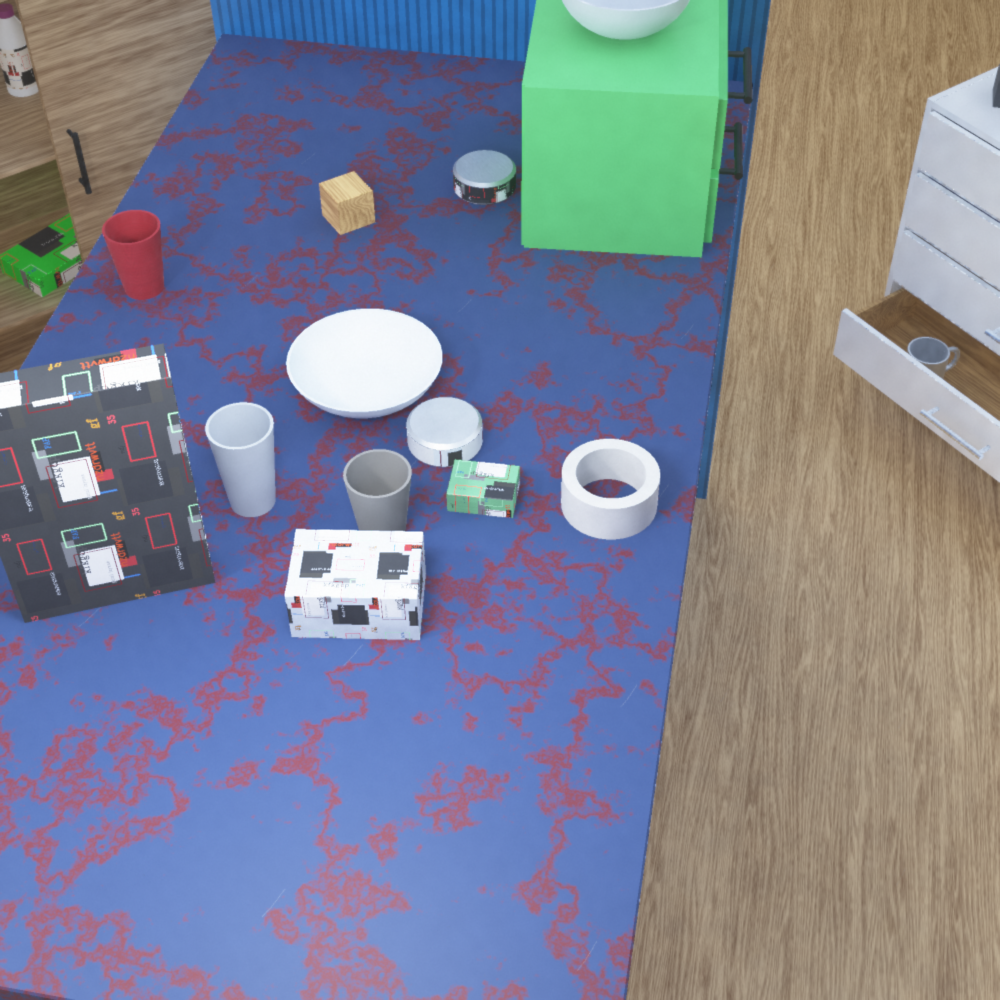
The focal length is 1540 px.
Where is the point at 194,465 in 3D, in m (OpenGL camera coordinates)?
(-0.343, 0.039, -1.728)

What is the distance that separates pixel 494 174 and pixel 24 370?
0.836 m

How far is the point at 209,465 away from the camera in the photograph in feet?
5.670

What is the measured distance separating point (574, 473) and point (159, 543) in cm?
44.0

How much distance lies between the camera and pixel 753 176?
363.4 cm

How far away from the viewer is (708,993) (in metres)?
2.232

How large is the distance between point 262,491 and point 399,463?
15.4cm

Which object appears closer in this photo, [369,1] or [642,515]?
[642,515]

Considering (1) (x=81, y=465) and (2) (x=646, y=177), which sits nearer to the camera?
(1) (x=81, y=465)

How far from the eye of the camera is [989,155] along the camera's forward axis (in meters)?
2.604

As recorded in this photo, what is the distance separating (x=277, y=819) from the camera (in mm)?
1412

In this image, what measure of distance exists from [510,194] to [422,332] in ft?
1.119

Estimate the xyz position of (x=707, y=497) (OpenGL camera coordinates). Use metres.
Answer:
(0.393, 0.005, -2.915)

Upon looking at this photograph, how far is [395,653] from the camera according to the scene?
1.543m

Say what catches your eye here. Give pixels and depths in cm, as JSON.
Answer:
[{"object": "block", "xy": [347, 202], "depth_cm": 199.1}, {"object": "bowl", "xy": [364, 362], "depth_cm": 184.0}]

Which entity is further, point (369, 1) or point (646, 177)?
point (369, 1)

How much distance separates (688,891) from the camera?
2345 millimetres

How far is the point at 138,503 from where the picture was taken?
1.498m
